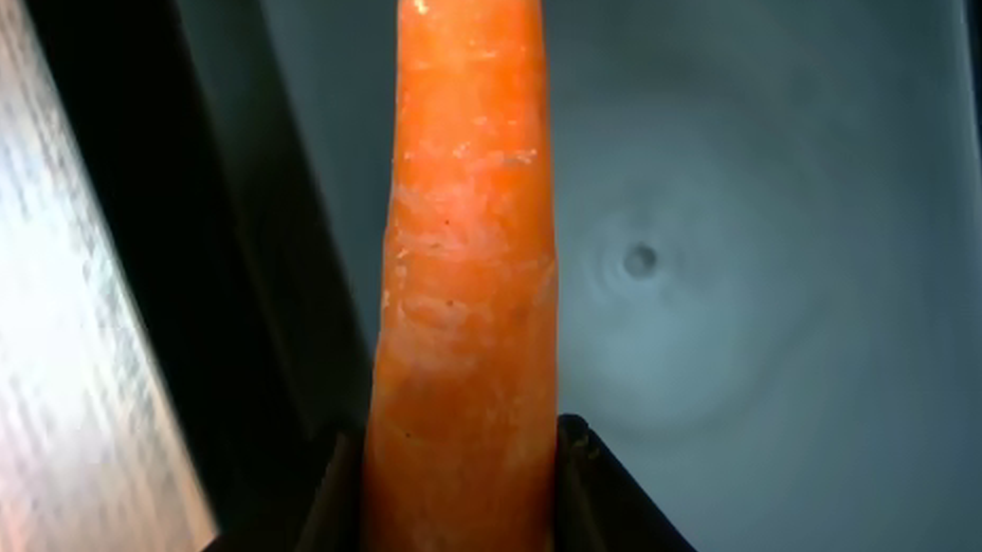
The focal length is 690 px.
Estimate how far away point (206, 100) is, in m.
0.144
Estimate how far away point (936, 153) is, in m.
0.157
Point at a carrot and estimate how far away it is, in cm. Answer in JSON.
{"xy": [464, 201], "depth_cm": 8.2}
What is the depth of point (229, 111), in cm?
14.5
